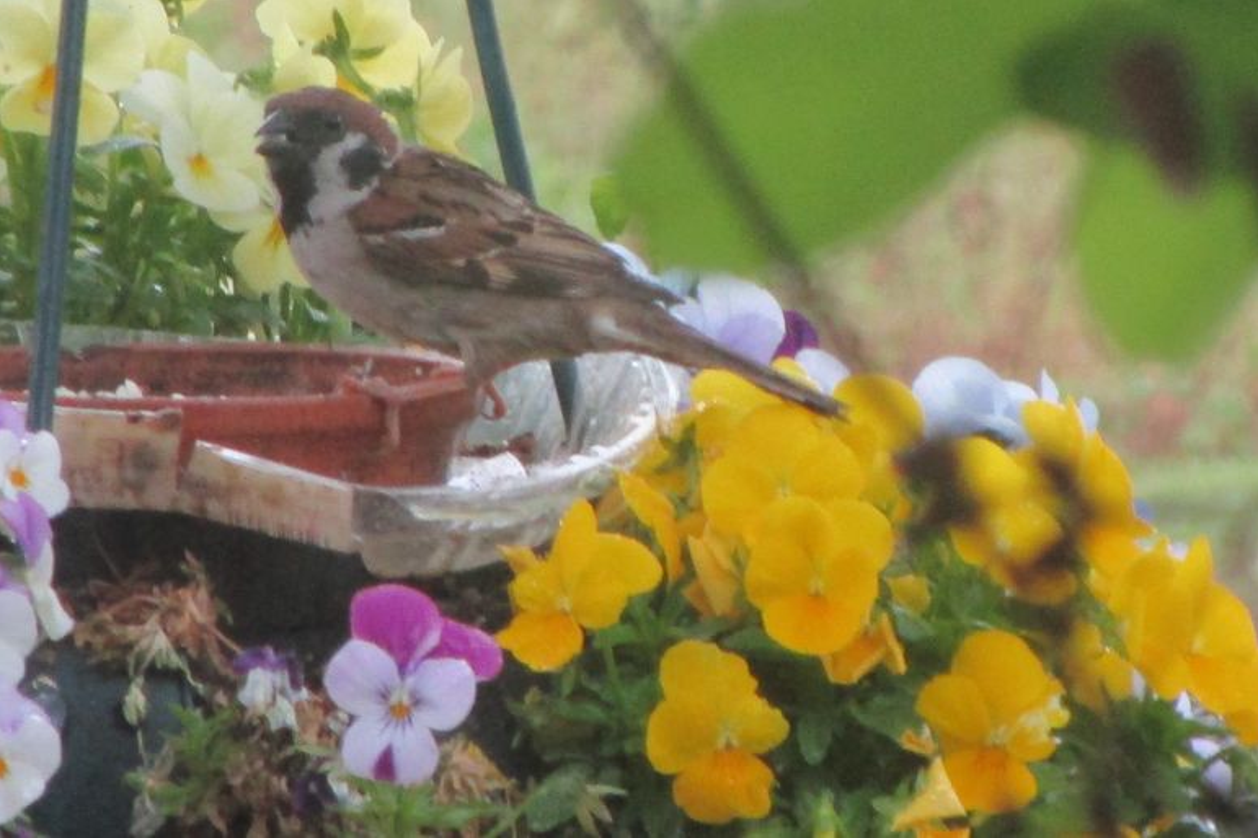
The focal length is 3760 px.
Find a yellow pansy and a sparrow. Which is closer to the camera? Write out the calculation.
Yellow pansy: pixel (1198, 639), depth ≈ 79.8 cm
Sparrow: pixel (462, 253), depth ≈ 98.7 cm
Compare the depths: 79.8 < 98.7
Closer to the camera: yellow pansy
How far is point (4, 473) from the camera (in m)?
0.740
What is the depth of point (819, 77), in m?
0.422
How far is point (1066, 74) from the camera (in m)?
0.425
